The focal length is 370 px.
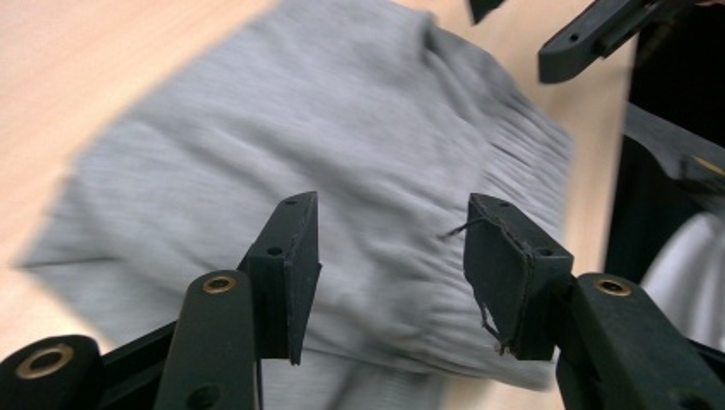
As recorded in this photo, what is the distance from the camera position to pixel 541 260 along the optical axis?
69mm

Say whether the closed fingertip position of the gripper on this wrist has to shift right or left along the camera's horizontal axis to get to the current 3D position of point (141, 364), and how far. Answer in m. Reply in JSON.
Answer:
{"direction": "left", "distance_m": 0.047}

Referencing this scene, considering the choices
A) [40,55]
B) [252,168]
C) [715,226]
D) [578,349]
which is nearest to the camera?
[578,349]

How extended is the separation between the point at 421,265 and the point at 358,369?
5.3 centimetres

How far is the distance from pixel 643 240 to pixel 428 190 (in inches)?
7.26

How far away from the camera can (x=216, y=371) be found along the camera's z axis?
50mm

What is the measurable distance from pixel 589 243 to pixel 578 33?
0.12m

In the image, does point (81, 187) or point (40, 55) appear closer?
point (81, 187)

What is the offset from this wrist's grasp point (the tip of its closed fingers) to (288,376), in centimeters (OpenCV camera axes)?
(-4.0, 6.2, 3.6)

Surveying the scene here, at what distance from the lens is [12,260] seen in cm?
15.7

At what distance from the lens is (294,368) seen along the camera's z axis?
0.497 feet

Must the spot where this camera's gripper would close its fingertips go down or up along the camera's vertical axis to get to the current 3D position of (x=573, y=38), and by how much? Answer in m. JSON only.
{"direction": "up", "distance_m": 0.069}

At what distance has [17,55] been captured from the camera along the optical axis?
217 mm

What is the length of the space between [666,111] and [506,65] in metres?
1.50

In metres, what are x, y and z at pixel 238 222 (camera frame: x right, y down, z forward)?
(-0.058, 0.008, 0.172)

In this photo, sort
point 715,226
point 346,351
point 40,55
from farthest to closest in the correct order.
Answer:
point 715,226 > point 40,55 > point 346,351

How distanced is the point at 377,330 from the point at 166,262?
0.09 metres

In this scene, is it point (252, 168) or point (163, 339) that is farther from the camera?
point (252, 168)

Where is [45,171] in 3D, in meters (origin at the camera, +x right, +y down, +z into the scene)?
(-0.156, -0.017, 0.181)

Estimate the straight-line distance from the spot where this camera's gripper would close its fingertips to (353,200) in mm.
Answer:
76

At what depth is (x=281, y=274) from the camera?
72 millimetres

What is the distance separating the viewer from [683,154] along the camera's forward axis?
133.8 centimetres

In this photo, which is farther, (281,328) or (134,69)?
(134,69)

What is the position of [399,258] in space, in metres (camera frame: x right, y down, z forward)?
(0.017, 0.025, 0.174)

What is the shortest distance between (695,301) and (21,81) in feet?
1.39

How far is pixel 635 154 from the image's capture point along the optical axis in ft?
1.02

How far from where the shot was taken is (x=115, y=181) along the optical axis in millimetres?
166
